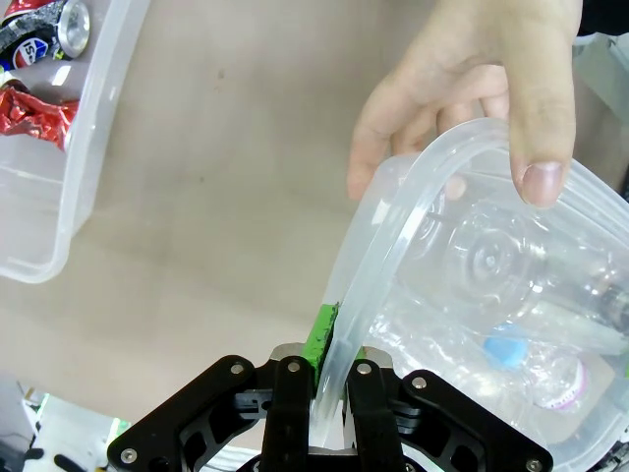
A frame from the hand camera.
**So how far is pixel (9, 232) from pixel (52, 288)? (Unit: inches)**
3.1 in

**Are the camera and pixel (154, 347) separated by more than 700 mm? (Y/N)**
N

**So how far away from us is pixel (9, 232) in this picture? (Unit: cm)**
27.8 cm

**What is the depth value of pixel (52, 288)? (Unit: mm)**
306 mm

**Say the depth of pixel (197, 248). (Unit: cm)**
31.5 cm

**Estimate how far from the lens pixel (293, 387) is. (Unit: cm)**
9.9 cm

